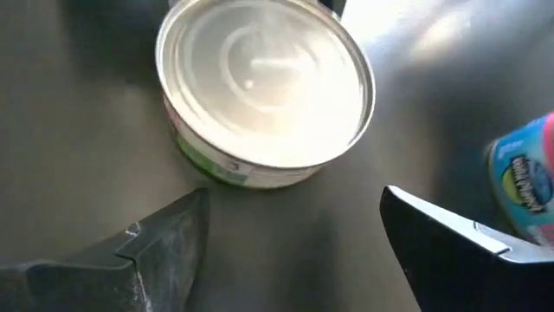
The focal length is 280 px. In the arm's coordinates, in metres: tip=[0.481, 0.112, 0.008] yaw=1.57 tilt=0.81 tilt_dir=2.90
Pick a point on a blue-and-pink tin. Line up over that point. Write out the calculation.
Blue-and-pink tin: at (524, 187)
Where the gripper would land: (294, 212)
Error right in the picture ≈ 0.117 m
Error up in the picture ≈ 0.015 m
Picture right, in the arm's axes = (cos(yaw), sin(yaw)) = (cos(1.57), sin(1.57)) = (0.001, 1.000)
Picture up, in the arm's axes = (-sin(yaw), cos(yaw)) = (-1.000, 0.001)
Move = error right × picture right + error up × picture up = 0.117 × (0.001, 1.000) + 0.015 × (-1.000, 0.001) = (-0.015, 0.117) m
Goal = tip + move = (0.481, 0.112) + (-0.015, 0.117) = (0.466, 0.229) m
Length of the move = √((-0.015)² + 0.117²) = 0.118 m
Lined up before moving (within 0.02 m)? 0.118 ≥ 0.02, so no
